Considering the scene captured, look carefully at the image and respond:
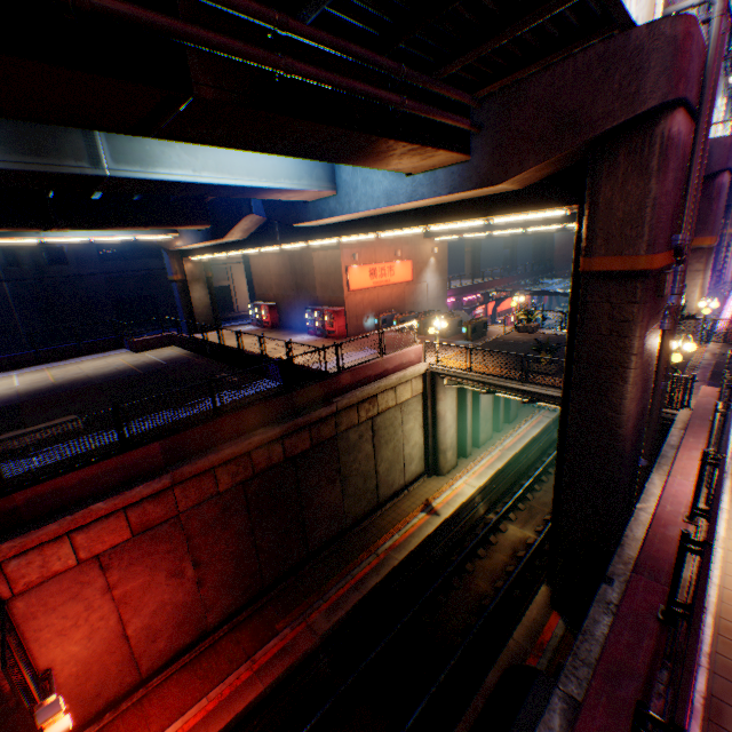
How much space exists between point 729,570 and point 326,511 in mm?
11979

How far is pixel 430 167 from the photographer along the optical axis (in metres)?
10.5

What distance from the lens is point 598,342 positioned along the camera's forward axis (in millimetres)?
9227

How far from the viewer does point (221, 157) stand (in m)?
10.5

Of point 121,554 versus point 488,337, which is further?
point 488,337

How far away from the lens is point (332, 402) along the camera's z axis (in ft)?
46.5

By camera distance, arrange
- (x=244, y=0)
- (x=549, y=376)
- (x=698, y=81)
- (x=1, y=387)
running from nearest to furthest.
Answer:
(x=244, y=0) → (x=698, y=81) → (x=549, y=376) → (x=1, y=387)

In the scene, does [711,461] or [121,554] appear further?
[121,554]

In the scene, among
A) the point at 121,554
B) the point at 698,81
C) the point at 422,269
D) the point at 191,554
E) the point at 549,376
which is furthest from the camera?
the point at 422,269

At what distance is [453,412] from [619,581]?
13.4m

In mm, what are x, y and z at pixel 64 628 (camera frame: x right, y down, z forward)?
(-7540, 6567, 9156)

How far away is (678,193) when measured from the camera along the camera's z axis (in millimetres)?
8711

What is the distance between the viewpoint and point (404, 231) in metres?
14.2

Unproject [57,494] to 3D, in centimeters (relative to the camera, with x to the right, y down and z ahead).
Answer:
(-739, 308, 877)

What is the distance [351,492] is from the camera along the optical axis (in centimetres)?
1587

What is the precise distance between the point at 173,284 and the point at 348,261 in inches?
632

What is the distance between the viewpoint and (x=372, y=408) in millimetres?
15906

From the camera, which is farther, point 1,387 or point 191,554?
point 1,387

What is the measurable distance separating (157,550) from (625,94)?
15666 millimetres

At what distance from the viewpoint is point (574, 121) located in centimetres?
788

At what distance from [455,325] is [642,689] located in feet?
67.6

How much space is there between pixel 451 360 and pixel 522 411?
1128 cm

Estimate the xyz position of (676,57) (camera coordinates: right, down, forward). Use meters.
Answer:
(5.69, -5.65, 6.71)
